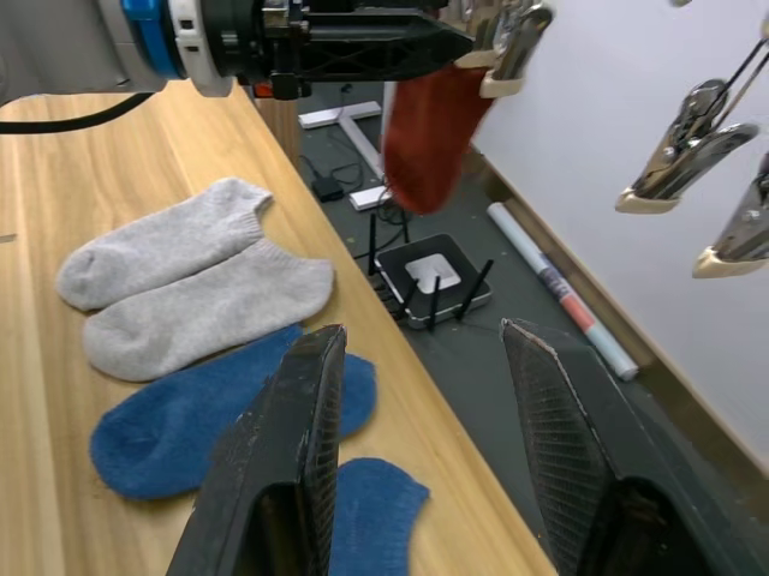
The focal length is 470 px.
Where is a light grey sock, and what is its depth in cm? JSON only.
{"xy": [174, 243], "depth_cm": 39.6}
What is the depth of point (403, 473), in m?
0.293
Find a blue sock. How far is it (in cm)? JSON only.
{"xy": [153, 443], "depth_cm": 28.7}
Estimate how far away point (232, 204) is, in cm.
43.2
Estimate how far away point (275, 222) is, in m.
0.429
